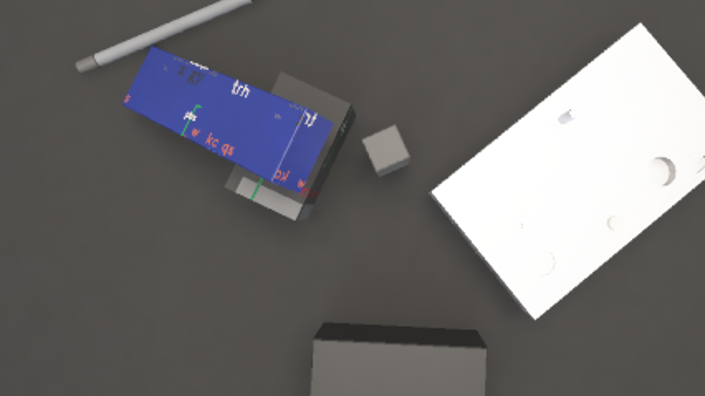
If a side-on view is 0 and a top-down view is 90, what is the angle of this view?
86°
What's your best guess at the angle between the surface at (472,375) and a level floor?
0°
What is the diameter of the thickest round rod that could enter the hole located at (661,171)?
0.7 inches
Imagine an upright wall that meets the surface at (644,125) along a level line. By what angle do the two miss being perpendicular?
0°
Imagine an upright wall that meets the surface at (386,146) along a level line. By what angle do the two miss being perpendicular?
0°
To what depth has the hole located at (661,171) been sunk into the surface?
0.4 inches
